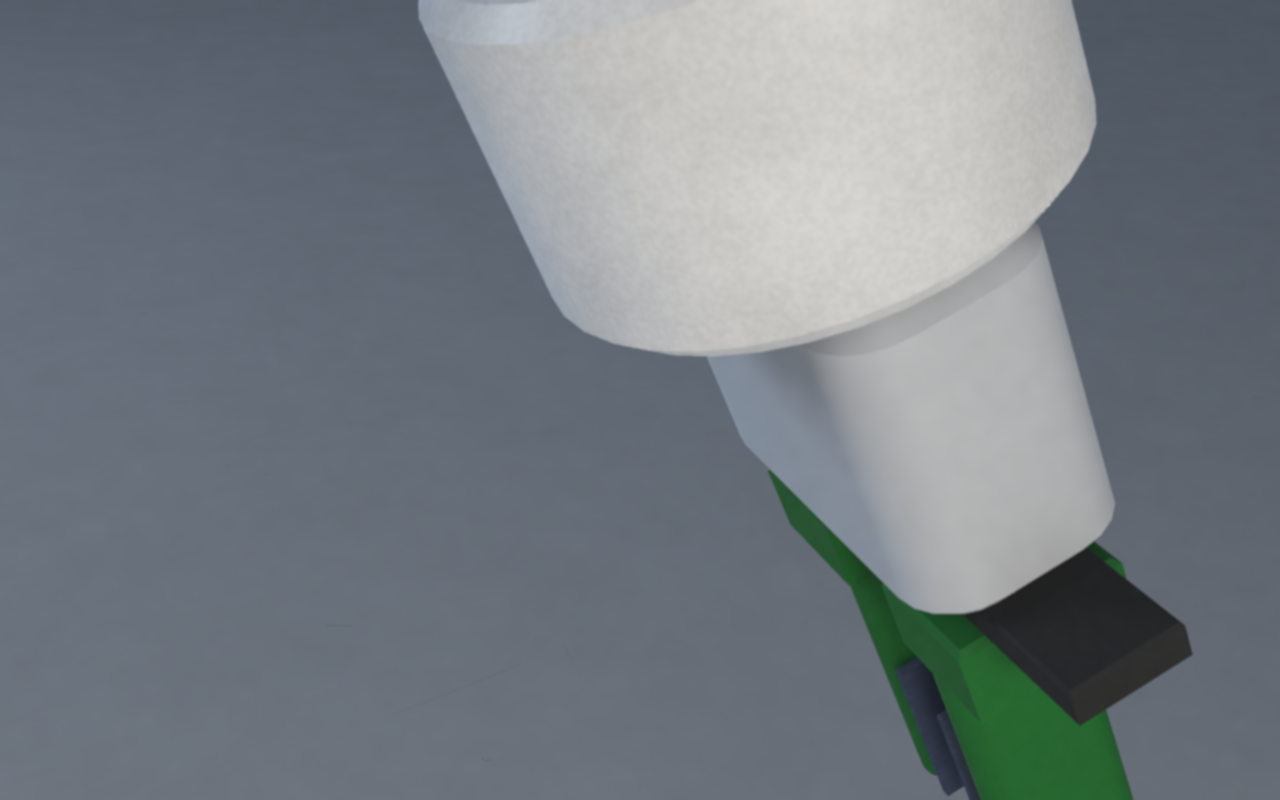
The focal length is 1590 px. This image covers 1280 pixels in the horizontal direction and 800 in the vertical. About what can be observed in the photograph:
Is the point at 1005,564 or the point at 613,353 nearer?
the point at 1005,564

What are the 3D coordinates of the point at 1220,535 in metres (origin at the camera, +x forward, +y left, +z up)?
(0.935, -0.342, -0.080)

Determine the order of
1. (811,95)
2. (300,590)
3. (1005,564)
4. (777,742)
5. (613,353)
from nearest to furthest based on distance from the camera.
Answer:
(811,95)
(1005,564)
(777,742)
(300,590)
(613,353)

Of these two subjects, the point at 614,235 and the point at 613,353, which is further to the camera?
the point at 613,353

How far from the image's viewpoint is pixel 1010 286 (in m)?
0.18

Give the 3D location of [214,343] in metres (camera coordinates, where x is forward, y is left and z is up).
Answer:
(1.214, 0.326, 0.043)

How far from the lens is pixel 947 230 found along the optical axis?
0.553ft

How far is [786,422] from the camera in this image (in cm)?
21.0

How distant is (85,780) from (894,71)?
0.64m

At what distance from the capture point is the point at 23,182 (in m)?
1.65

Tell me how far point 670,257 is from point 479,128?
0.03 metres

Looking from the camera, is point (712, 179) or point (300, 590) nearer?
point (712, 179)

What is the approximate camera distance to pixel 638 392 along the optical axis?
113.1cm

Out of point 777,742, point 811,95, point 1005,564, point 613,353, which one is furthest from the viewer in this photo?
point 613,353

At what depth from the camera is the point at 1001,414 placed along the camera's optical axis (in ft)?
0.61

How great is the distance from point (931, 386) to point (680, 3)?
0.05 m

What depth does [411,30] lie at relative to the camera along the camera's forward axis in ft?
8.38

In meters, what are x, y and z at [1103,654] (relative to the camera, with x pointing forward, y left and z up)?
(0.188, -0.055, -0.030)

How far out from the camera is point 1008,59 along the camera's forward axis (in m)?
0.17

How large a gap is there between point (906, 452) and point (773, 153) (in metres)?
0.04

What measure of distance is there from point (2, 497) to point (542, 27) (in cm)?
89.3

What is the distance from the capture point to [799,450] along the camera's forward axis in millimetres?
212
